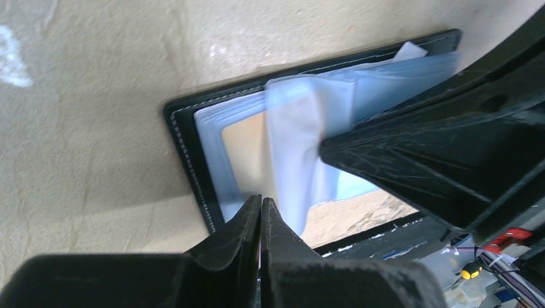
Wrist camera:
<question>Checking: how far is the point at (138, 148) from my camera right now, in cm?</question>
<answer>It's 11 cm away.</answer>
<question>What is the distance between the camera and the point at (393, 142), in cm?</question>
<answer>Close to 13 cm.</answer>
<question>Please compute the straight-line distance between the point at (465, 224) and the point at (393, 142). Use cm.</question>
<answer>Straight line: 5 cm.</answer>
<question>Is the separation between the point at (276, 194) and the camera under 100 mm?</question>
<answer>Nope.</answer>
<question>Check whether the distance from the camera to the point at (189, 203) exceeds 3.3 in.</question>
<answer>Yep.</answer>
